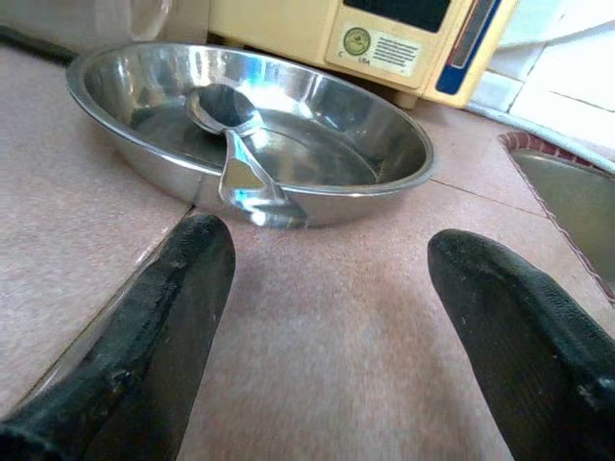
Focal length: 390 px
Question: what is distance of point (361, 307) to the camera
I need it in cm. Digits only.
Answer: 13.1

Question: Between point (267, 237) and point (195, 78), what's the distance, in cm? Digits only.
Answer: 12.1

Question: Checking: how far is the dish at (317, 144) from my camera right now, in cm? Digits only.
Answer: 22.1

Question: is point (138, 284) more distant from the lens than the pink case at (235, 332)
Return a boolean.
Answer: no pink case in this image

